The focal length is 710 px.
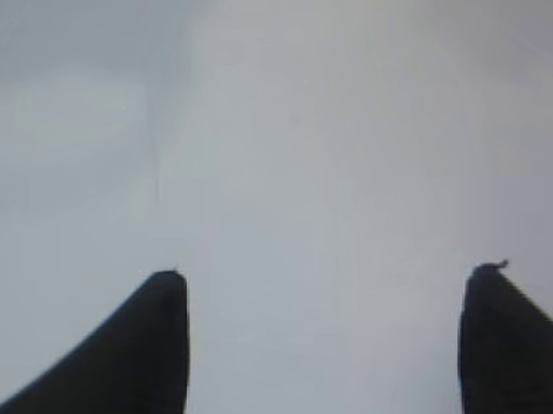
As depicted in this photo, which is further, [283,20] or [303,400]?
[303,400]

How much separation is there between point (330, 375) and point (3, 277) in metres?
0.137

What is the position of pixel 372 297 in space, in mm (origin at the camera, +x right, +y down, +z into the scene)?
(41, 38, 304)

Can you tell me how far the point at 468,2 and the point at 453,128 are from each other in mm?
53

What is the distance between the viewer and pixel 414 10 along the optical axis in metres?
0.285

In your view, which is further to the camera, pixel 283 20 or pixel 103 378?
pixel 283 20

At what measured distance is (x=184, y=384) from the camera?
0.119 m

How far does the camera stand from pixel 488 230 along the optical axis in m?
0.305

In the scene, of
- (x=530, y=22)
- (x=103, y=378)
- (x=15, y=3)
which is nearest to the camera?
(x=103, y=378)

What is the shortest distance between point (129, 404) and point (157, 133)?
0.202 meters

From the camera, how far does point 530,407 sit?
0.297ft

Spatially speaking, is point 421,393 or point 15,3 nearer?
point 15,3

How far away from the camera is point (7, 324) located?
290 millimetres

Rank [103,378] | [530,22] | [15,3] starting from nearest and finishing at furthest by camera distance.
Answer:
[103,378] → [15,3] → [530,22]

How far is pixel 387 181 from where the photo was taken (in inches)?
11.65

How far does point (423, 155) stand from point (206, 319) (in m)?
0.112

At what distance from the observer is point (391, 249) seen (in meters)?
0.301

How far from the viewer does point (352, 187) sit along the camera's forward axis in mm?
295

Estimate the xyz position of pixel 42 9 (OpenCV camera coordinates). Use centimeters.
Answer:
(-8.9, -7.5, 27.0)

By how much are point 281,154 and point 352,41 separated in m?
0.055

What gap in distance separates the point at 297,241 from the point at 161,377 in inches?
7.65

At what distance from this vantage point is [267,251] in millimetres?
295

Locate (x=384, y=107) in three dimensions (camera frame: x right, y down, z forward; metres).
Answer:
(0.045, -0.041, 0.290)
